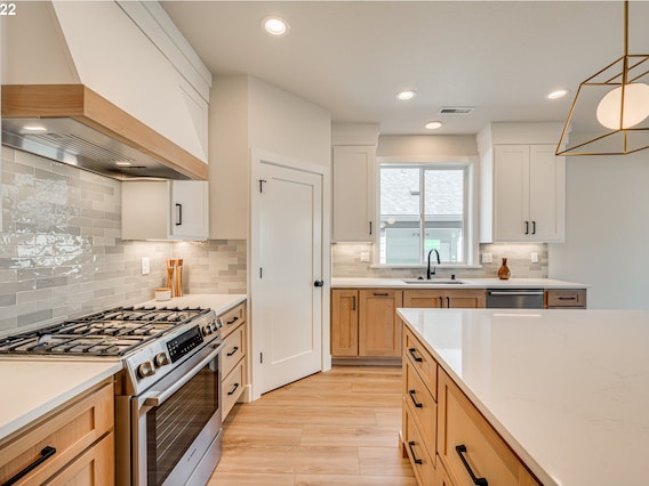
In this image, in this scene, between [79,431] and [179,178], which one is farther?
[179,178]

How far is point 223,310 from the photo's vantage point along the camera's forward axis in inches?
82.4

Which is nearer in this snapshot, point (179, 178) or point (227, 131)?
point (179, 178)

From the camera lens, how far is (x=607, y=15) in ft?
6.11

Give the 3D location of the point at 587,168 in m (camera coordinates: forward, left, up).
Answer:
(3.74, -3.16, 0.90)

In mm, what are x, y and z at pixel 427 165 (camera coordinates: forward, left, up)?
(4024, -1326, 987)

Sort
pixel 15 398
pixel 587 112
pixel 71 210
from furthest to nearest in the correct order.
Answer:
1. pixel 587 112
2. pixel 71 210
3. pixel 15 398

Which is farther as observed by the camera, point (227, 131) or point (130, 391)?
point (227, 131)

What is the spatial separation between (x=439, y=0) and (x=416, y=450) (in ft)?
8.00

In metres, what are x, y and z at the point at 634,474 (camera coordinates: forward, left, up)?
(0.52, -0.52, -0.39)

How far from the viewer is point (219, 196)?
2619mm

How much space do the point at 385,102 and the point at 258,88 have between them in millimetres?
1215

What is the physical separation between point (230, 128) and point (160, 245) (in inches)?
43.7

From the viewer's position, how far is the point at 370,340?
3.33 meters

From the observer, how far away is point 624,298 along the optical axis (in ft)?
12.3

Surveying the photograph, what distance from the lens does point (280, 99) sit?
111 inches

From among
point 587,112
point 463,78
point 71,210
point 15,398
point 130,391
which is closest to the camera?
point 15,398

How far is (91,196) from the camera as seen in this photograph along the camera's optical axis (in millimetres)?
1862

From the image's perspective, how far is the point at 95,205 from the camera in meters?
1.88

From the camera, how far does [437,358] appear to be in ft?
3.82

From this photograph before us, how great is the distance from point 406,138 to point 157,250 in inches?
121

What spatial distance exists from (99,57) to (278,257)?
5.98 feet

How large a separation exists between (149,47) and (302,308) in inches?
88.2
